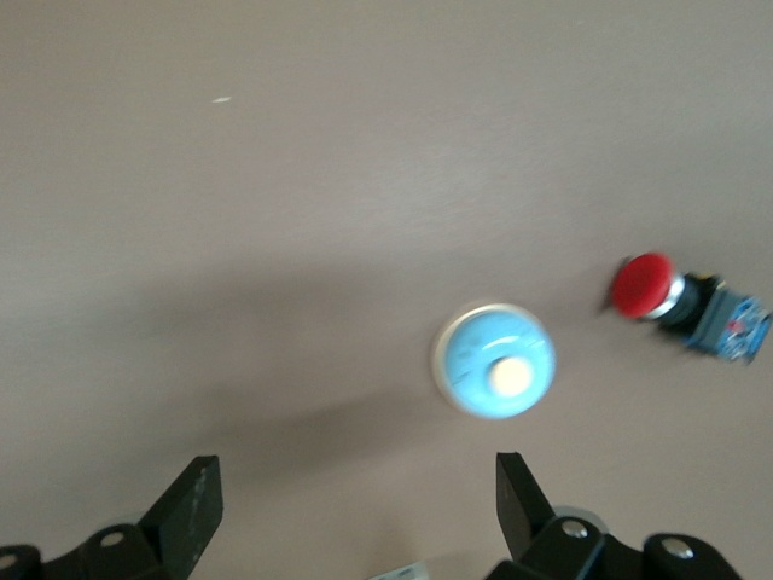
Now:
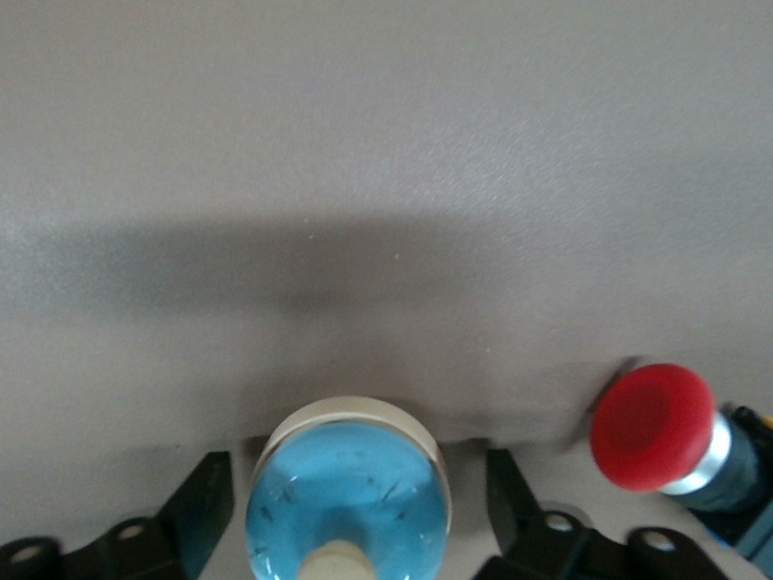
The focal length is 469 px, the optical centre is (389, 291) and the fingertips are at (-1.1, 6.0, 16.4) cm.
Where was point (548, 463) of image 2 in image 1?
[591, 322]
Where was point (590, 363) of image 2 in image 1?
[605, 265]
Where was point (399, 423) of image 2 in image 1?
[514, 310]
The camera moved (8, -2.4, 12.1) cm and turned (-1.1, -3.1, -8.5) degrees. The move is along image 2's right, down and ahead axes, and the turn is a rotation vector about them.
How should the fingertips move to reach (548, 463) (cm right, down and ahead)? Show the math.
In image 1: (591, 322)
Lens distortion: small
Without the rotation = (591, 322) rotated by (1.1, 3.1, 8.5) degrees = (615, 346)
Parallax in y = 346 − 463 = -117 px
Pixels from centre = 346 − 291 = 55 px
Depth = (focal length × move down − pixels from centre × move ahead) ÷ parallax = (469 × (-2.4) − 55 × 12.1) ÷ (-117) = (-1125.6 − 665.5) ÷ (-117) = -1791.1 ÷ (-117) = 15.3 cm
Right of the camera = (x − centre x) × depth ÷ focal length = (548 − 389) × 15.3 ÷ 469 = 5.2 cm
Down from the camera = (y − centre y) × depth ÷ focal length = (463 − 291) × 15.3 ÷ 469 = 5.6 cm
From the fingertips = (right, down, depth) − fingertips = (5.2, 5.6, 15.3) − (-1.1, 6.0, 16.4) = (6.3, -0.4, -1.1) cm
Between the fingers? no
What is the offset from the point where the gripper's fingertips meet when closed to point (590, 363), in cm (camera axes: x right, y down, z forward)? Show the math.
In image 1: (605, 265)
Lens distortion: small
Without the rotation = (605, 265) rotated by (1.1, 3.1, 8.5) degrees = (639, 290)
Parallax in y = 290 − 363 = -73 px
Pixels from centre = 290 − 291 = -1 px
Depth = (focal length × move down − pixels from centre × move ahead) ÷ parallax = (469 × (-2.4) − (-1) × 12.1) ÷ (-73) = (-1125.6 − (-12.1)) ÷ (-73) = -1113.5 ÷ (-73) = 15.3 cm
Right of the camera = (x − centre x) × depth ÷ focal length = (590 − 389) × 15.3 ÷ 469 = 6.6 cm
Down from the camera = (y − centre y) × depth ÷ focal length = (363 − 291) × 15.3 ÷ 469 = 2.3 cm
From the fingertips = (right, down, depth) − fingertips = (6.6, 2.3, 15.3) − (-1.1, 6.0, 16.4) = (7.7, -3.7, -1.1) cm
Between the fingers? no
